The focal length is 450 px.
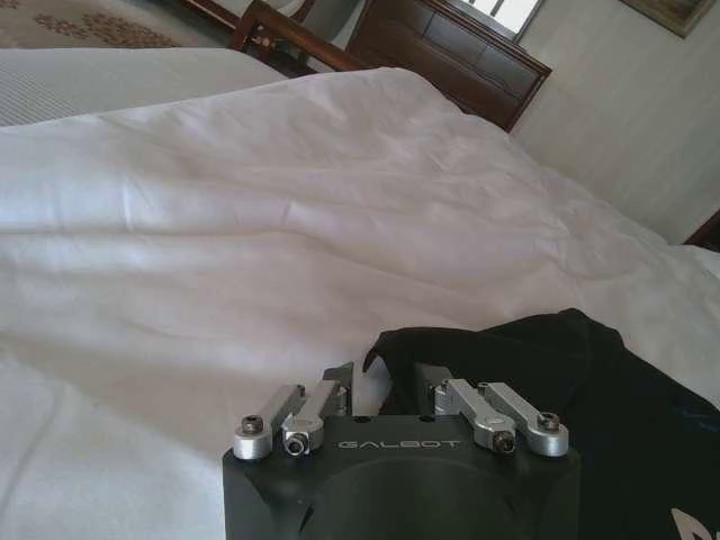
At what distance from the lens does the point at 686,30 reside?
2692mm

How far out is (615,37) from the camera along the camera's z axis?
2801 mm

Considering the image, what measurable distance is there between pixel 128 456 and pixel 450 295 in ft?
0.932

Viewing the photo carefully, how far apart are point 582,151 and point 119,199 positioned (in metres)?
3.458

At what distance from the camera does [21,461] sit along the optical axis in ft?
0.443

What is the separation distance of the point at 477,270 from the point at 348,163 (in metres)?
0.196

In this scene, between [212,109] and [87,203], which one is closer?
[87,203]

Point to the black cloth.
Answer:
(383, 343)

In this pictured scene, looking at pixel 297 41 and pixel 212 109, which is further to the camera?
pixel 297 41

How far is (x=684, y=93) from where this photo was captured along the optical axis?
284.1cm

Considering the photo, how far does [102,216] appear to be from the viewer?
236 mm

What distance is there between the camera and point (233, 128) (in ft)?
1.357

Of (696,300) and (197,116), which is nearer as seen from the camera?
(197,116)

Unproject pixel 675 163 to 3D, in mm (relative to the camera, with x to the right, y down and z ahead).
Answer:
(2156, -767, 3027)

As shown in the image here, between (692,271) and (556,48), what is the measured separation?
95.72 inches

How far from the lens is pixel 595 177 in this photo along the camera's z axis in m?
3.192

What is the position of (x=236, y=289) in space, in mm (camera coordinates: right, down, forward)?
(-68, 8, 242)

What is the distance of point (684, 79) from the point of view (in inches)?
110.55
